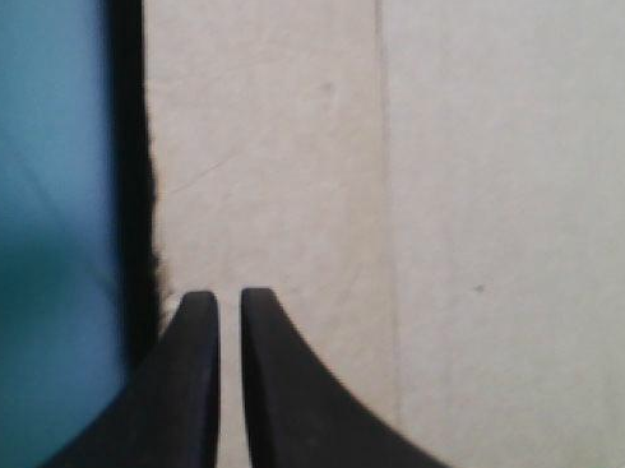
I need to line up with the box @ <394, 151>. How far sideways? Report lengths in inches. 2.7 to the right
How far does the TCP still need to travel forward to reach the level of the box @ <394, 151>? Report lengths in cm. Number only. 13.8
